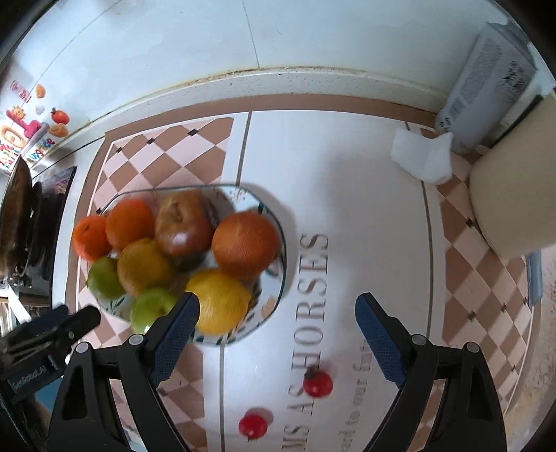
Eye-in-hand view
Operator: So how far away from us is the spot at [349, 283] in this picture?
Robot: 20.3 cm
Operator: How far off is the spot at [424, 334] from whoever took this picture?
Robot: 17.8 cm
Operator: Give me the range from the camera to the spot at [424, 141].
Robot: 21.6 cm
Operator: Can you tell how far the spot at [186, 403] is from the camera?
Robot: 18.8 cm
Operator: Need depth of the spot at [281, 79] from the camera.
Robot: 24.0 cm
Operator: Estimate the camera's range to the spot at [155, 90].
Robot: 25.0 cm
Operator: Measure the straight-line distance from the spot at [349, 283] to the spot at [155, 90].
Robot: 39.9 cm
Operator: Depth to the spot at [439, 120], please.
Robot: 21.4 cm
